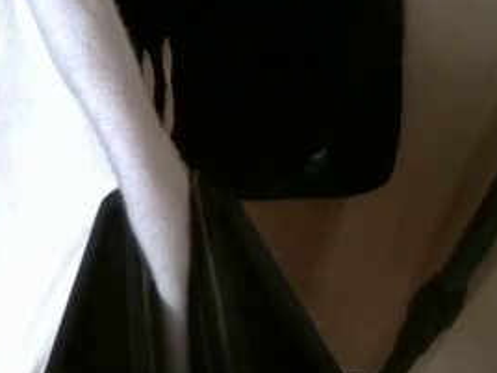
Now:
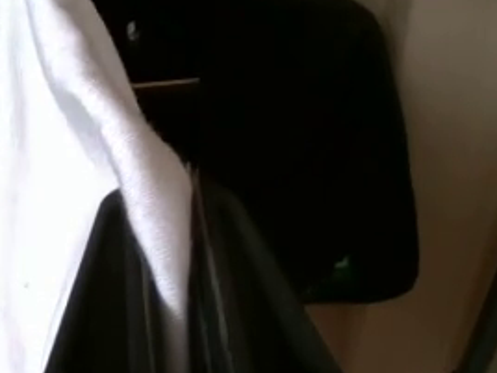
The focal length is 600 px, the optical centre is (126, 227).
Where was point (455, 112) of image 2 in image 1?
out of view
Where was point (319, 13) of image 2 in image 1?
out of view
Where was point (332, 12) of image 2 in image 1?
out of view
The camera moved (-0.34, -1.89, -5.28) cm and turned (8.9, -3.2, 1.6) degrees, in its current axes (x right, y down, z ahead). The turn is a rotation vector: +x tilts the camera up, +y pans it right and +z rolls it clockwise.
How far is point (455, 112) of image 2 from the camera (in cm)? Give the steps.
Match in image 1: out of view, so can't triangulate
Depth by eye ≈ 56.9 cm
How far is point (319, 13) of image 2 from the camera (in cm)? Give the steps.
Match in image 1: out of view, so can't triangulate
Depth by eye ≈ 54.1 cm
